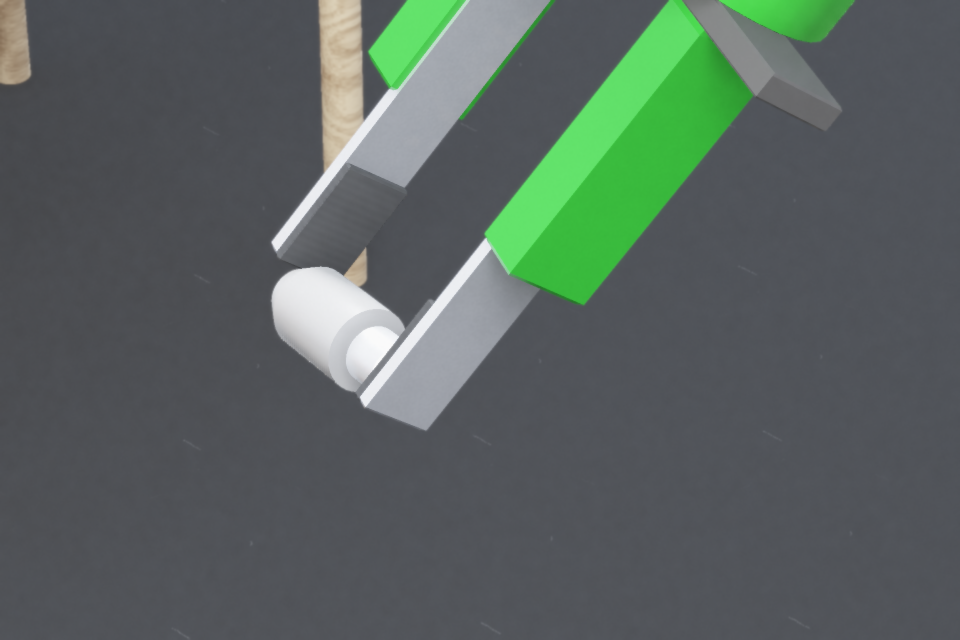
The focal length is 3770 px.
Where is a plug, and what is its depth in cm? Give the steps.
Location: (333, 324)
Edges: (302, 355), (357, 286)
Apparent size = sqrt((357 - 302)^2 + (355 - 286)^2) = 88 px
True size: about 1.8 cm
Depth = focal length * true size / apparent size = 3770 * 1.8 / 88 = 77.1 cm
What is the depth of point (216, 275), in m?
2.674
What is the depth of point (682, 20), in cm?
72.5
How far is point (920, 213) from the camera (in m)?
2.738
